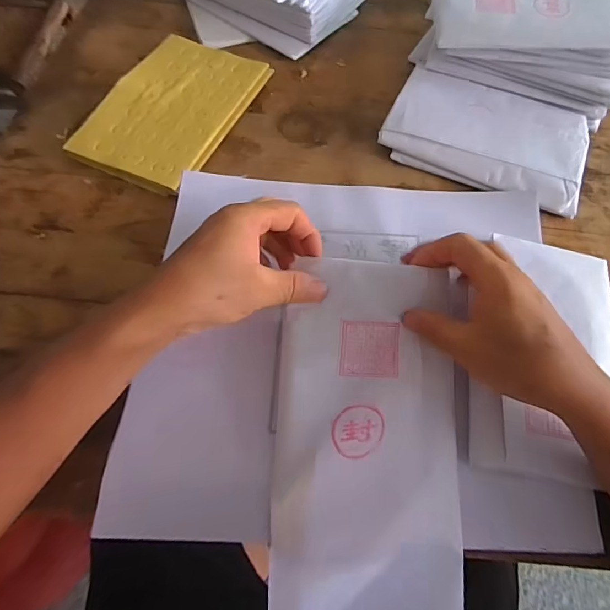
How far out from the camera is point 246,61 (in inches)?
18.74

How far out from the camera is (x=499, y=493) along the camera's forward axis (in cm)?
31.1

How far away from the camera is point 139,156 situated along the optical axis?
0.43m

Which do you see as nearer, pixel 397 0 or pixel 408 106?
pixel 408 106

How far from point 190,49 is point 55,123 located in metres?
0.16

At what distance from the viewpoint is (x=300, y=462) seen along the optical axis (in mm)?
318

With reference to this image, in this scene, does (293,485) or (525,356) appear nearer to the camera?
(525,356)

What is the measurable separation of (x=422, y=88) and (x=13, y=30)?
1.14 m

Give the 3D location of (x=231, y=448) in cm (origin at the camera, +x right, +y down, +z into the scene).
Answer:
(-5.4, 10.7, 35.9)

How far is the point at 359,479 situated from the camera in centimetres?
29.6

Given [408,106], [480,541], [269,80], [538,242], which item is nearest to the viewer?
[480,541]

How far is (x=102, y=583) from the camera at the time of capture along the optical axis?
52.0 centimetres

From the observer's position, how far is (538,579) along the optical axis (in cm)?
87.5

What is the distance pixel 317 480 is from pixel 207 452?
0.313 ft

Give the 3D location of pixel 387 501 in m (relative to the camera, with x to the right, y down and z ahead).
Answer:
(0.053, 0.121, 0.287)

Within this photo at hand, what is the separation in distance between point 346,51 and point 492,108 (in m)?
0.20

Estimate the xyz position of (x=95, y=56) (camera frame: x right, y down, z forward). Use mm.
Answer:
(-244, -293, 510)

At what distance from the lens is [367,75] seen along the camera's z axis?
0.48m

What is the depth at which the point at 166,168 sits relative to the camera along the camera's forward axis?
0.42 meters

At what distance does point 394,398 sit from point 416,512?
0.07 m

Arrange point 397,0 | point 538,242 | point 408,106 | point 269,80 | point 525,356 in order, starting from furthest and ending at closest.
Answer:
point 397,0 → point 269,80 → point 408,106 → point 538,242 → point 525,356

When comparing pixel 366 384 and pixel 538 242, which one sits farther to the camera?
pixel 538 242

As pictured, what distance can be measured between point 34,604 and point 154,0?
3.263ft
